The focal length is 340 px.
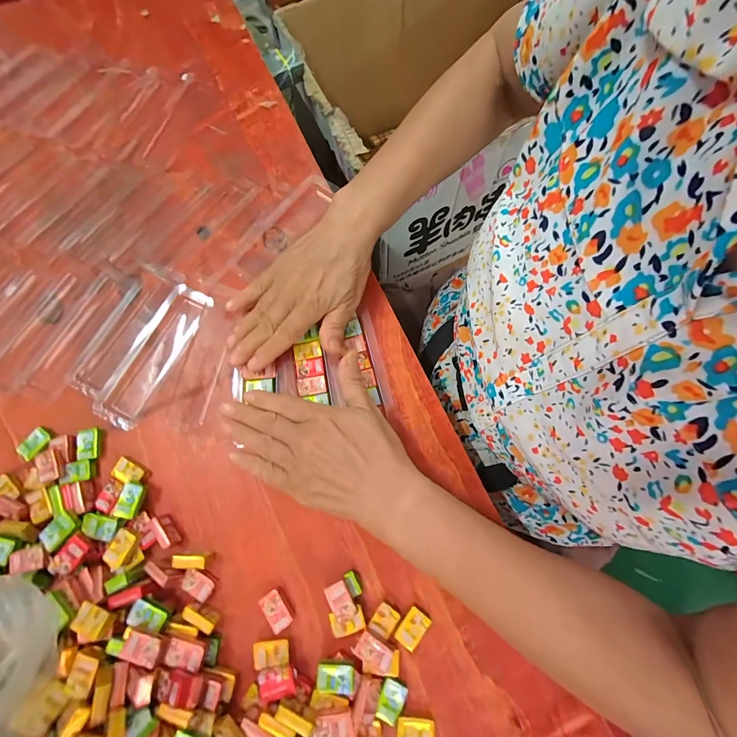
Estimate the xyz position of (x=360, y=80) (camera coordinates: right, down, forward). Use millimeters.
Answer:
(-15, -536, 633)

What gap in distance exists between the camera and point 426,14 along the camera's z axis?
0.606 m

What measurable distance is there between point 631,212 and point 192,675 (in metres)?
0.384

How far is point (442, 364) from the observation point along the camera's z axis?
1.198 feet

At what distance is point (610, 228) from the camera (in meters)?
0.171

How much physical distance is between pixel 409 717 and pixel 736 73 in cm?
38.7

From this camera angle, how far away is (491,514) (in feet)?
0.879

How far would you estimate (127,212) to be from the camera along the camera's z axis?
14.28 inches

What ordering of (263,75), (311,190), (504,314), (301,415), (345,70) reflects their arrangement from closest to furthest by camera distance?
(504,314), (301,415), (311,190), (263,75), (345,70)

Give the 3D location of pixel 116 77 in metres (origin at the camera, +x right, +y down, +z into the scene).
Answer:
(-0.304, -0.352, 0.411)

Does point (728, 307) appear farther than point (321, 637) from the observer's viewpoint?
No

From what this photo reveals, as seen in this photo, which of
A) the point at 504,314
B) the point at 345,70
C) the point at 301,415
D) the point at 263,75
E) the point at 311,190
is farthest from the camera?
the point at 345,70

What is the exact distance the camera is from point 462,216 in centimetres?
58.4

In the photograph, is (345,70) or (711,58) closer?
(711,58)

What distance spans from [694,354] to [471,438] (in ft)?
0.688

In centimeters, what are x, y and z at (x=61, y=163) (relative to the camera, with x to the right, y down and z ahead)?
(-34.0, -22.8, 37.7)

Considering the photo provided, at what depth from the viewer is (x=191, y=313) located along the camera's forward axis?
0.326 metres

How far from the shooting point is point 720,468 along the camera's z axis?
14.1 centimetres

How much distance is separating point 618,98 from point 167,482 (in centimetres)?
39.4

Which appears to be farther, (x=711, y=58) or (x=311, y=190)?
(x=311, y=190)

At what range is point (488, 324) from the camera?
10.13 inches

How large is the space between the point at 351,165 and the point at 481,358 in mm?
339

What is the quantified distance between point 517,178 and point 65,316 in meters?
0.418
